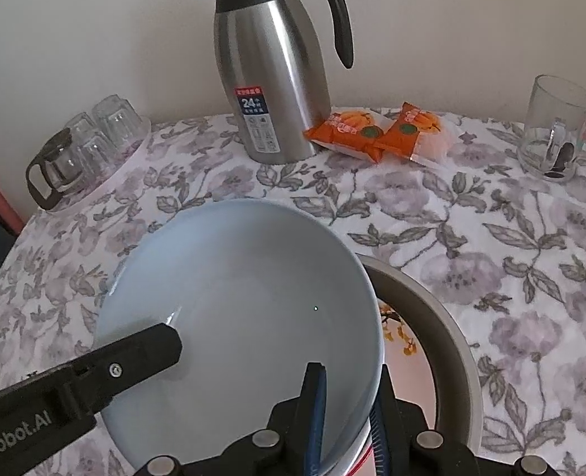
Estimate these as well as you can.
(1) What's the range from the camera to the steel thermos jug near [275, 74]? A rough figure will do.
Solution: 35cm
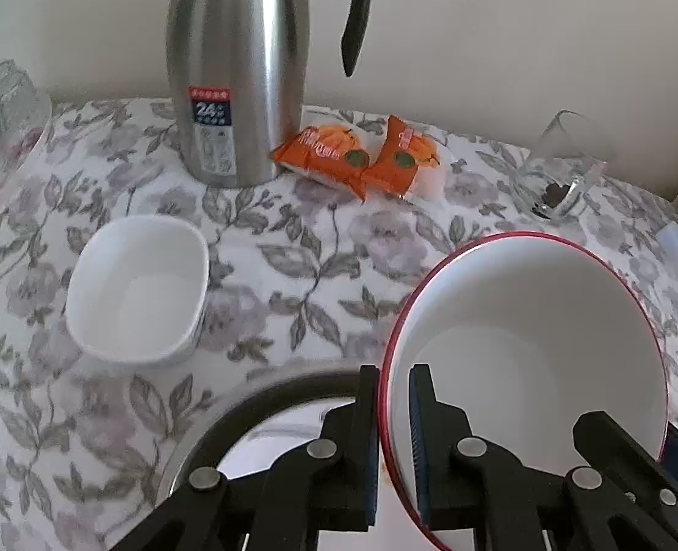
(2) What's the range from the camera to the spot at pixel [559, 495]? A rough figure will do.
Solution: 6cm
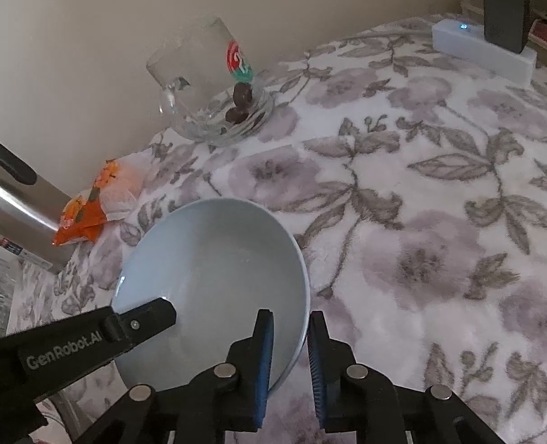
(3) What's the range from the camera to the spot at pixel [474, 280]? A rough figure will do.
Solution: 12cm
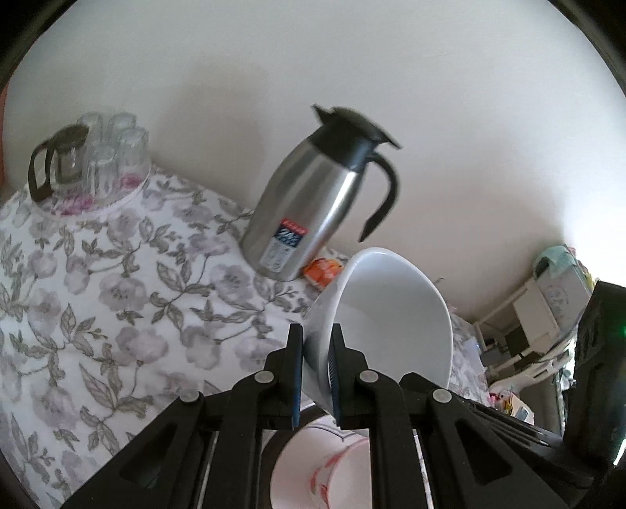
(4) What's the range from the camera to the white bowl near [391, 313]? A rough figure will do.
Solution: 18cm
